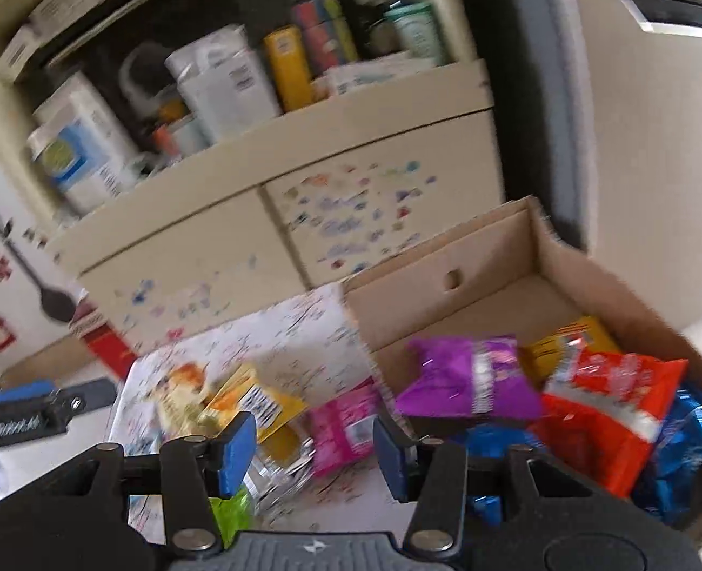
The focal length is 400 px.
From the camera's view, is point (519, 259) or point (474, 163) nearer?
point (519, 259)

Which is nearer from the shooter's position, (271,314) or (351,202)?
(351,202)

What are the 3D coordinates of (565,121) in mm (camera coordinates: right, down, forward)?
(250, -194, 391)

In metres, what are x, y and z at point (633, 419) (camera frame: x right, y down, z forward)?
(0.152, 0.064, 0.165)

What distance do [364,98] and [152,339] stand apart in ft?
1.332

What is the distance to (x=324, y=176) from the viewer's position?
1.381ft

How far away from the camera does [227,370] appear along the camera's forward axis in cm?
43.0

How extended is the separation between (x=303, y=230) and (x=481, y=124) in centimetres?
23.9

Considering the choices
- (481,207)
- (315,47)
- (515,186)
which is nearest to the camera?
(315,47)

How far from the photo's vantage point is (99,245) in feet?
1.338

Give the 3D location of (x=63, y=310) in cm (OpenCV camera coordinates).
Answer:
(-85.2, 5.4, 97.5)

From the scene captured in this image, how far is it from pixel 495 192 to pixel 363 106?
0.643ft

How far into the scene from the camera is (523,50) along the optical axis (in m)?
0.390

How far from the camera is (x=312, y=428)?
302 millimetres

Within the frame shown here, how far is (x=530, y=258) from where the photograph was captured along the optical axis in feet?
1.195

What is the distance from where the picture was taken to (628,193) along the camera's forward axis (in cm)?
37.3

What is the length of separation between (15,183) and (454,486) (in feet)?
1.734

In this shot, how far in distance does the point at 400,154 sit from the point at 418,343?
22.2cm

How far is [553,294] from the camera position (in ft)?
1.128

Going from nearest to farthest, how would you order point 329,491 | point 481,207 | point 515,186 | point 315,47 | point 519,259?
1. point 329,491
2. point 519,259
3. point 315,47
4. point 481,207
5. point 515,186

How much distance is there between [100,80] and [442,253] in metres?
0.453

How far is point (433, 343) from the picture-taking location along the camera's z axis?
281 millimetres
